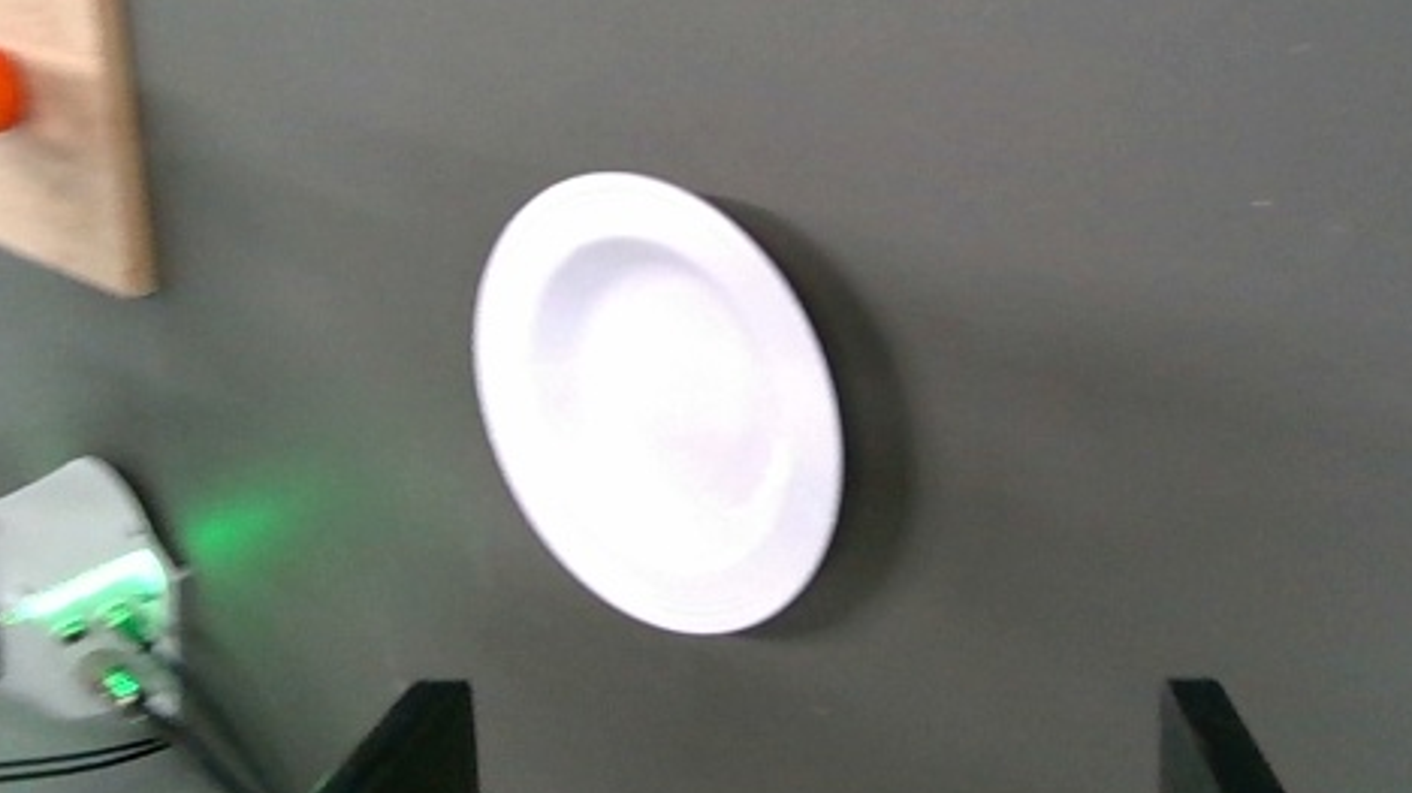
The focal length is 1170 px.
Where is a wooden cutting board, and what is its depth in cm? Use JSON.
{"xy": [49, 191], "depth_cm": 85.0}
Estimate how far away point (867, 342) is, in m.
0.502
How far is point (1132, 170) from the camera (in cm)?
42.1
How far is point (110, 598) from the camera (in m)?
0.874
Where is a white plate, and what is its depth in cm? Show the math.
Pixel: (653, 372)
Opposite edges: (570, 183), (747, 625)
Size in the image = √((747 - 570)² + (625 - 183)²) = 476 px
Actual size ≈ 21.6 cm
Depth = focal length · actual size / size in the image = 1170 · 21.6 / 476 = 53.1 cm
